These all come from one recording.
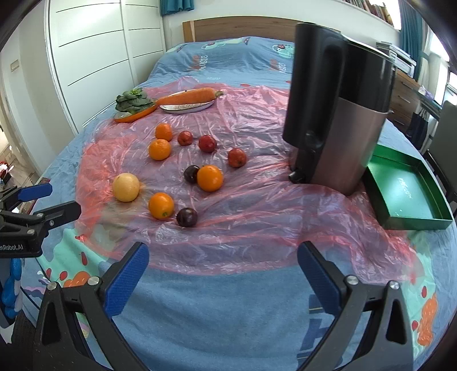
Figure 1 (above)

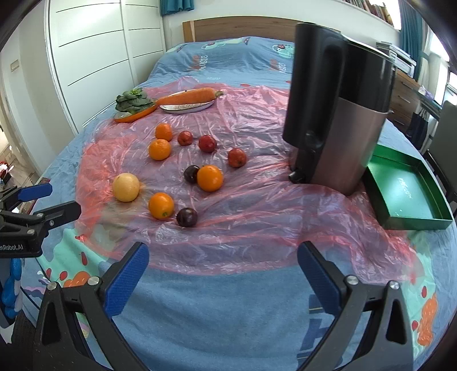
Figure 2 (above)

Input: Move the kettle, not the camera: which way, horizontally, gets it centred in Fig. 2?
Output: left
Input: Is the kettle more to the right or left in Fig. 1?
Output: right
